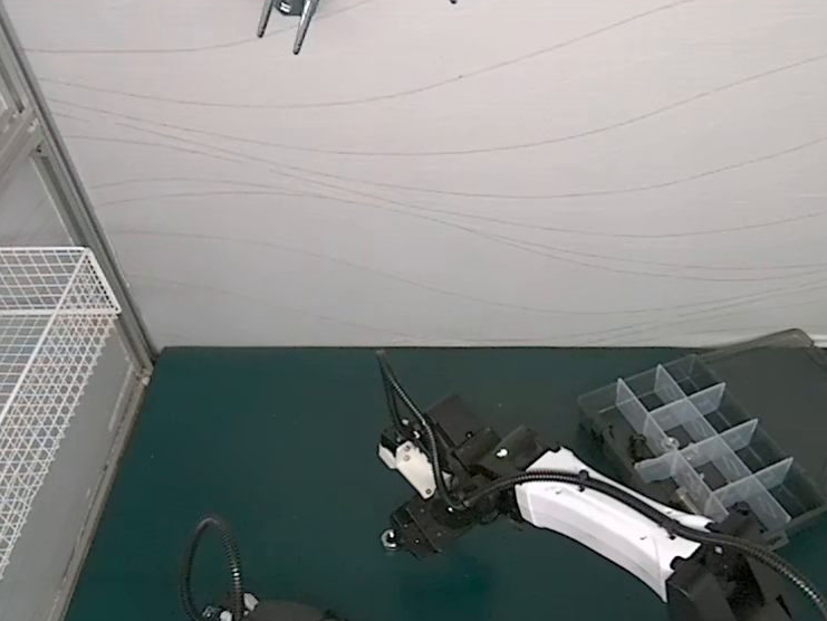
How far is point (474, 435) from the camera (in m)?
0.820
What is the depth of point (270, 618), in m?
0.652
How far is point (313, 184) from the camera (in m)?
1.060
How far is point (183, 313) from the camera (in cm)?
122.4
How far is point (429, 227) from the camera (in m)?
1.106
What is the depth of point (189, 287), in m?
1.167
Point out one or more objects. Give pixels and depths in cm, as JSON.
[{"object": "clear compartment organizer box", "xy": [775, 431], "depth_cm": 109.9}]
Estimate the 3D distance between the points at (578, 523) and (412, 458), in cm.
28.4
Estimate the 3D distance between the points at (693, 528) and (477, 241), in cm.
61.7
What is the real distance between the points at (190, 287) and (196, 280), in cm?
1.6
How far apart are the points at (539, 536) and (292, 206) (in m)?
0.593
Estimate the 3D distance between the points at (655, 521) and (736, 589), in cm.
9.2
